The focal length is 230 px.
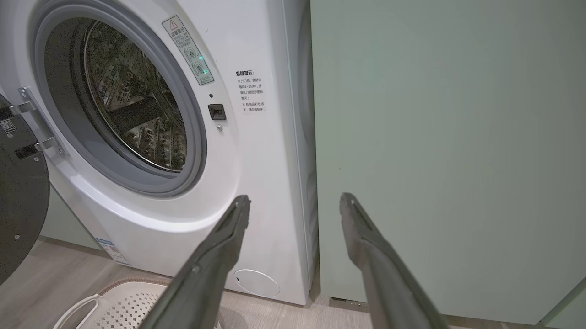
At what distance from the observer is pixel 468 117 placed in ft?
0.76

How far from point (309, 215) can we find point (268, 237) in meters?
0.09

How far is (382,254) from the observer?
7.1 cm

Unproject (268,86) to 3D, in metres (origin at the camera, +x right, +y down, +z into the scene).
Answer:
(-0.026, -0.092, 0.258)

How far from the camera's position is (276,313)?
0.54 meters

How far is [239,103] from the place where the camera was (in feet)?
0.91

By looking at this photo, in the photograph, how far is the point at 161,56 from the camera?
28.6 centimetres

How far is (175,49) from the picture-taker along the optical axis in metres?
0.28

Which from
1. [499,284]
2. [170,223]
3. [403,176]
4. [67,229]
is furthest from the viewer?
[67,229]

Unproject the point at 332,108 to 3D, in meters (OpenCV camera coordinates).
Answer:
(0.049, -0.067, 0.260)

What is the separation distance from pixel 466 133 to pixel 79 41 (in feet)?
2.01

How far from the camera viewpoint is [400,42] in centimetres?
21.0

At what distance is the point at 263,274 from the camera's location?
0.49 m

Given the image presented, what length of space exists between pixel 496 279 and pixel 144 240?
72.1 cm

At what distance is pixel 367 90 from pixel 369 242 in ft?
0.67

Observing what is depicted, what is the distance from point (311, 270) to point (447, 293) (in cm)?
26.1

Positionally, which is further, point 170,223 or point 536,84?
point 170,223

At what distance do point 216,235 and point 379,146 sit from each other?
0.789 ft

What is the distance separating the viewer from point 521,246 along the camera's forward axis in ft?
1.00

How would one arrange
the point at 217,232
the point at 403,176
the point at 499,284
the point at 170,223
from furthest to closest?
the point at 170,223, the point at 499,284, the point at 403,176, the point at 217,232

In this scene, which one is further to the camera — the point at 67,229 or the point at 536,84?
the point at 67,229

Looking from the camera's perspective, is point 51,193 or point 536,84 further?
point 51,193

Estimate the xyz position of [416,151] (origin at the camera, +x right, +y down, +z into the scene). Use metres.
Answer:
(0.150, -0.018, 0.265)
